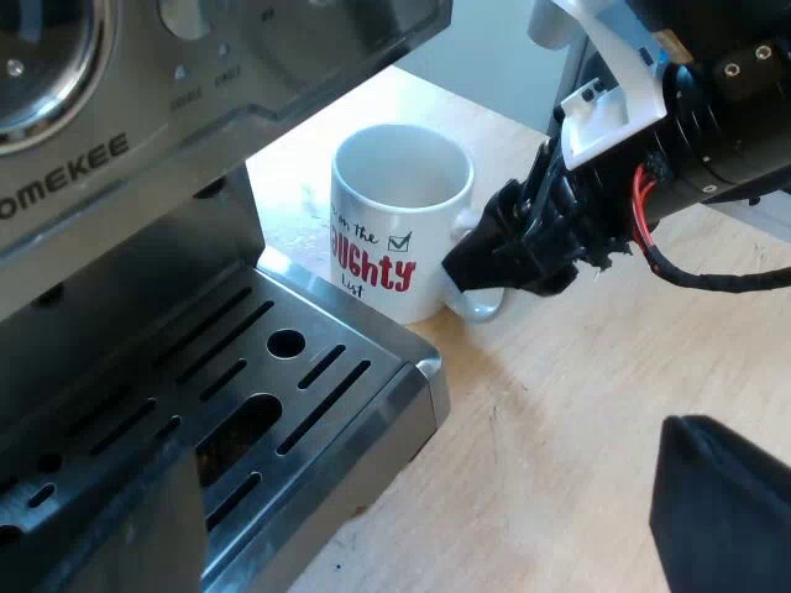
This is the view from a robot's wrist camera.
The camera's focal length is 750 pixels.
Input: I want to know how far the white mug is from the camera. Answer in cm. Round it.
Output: 48 centimetres
